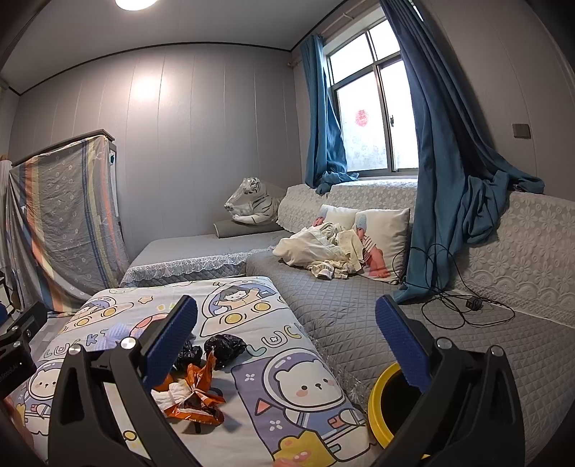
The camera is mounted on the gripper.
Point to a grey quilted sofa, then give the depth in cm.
(359, 309), 76.5 centimetres
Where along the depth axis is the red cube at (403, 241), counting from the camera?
red cube not found
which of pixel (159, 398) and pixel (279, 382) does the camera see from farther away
pixel (279, 382)
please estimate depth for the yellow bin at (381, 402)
roughly 25.9 centimetres
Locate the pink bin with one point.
no pink bin in view
